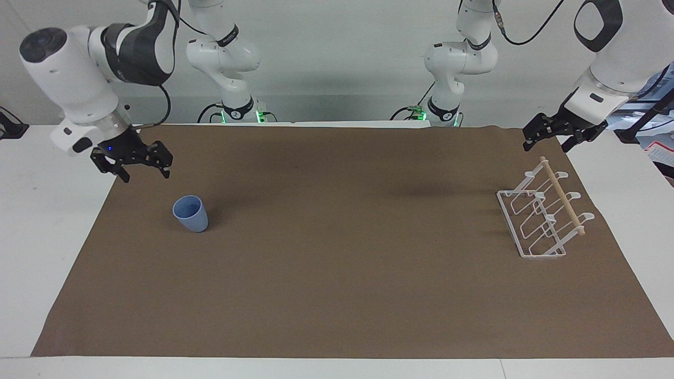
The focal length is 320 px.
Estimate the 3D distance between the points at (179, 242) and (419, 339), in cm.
71.7
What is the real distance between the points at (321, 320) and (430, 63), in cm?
90.9
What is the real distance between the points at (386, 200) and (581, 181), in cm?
68.7
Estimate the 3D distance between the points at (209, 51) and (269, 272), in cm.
74.9
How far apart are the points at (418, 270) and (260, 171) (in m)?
0.608
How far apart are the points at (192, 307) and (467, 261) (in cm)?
76.4
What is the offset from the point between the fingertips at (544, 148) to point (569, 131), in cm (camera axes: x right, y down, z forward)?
0.8, -2.5, -6.8
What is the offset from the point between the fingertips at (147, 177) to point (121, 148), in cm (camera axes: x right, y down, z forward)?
2.5, -5.2, -12.9
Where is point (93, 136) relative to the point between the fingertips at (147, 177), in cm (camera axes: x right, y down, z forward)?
1.1, -6.6, -18.4
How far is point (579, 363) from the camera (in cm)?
78.8
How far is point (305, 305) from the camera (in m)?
0.854
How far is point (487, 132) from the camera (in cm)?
123.0
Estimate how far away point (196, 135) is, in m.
1.206
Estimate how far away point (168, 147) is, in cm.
116.8
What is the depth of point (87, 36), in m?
0.549
